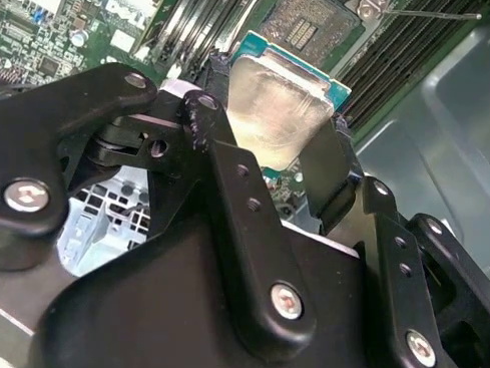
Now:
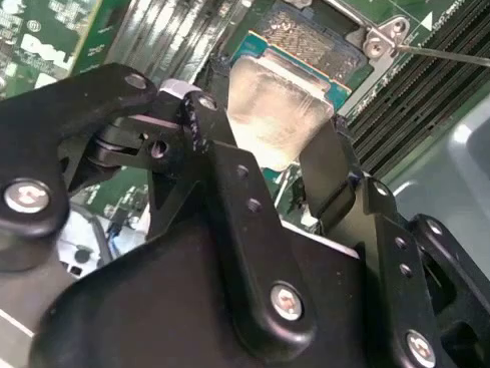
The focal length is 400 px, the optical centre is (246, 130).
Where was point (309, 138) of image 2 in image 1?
moved
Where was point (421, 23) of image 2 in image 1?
out of view
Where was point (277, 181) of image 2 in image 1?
hidden
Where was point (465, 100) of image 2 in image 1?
[433, 55]
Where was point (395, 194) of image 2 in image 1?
[381, 130]
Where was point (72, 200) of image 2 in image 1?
hidden
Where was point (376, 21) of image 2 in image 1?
out of view
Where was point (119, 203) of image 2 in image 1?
hidden
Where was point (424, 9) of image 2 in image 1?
out of view
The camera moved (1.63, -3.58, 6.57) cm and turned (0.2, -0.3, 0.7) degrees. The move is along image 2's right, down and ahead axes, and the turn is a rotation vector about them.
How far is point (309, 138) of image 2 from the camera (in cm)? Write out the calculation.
Match in image 1: it moved, so can't triangulate
Depth by eye ≈ 15.4 cm
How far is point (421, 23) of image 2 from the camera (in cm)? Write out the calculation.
Match in image 1: out of view, so can't triangulate
Depth by eye ≈ 17.5 cm
